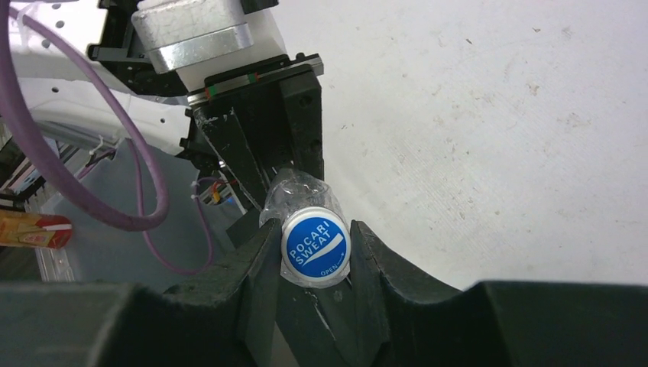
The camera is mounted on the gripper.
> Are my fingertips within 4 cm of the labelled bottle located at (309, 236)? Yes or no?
Yes.
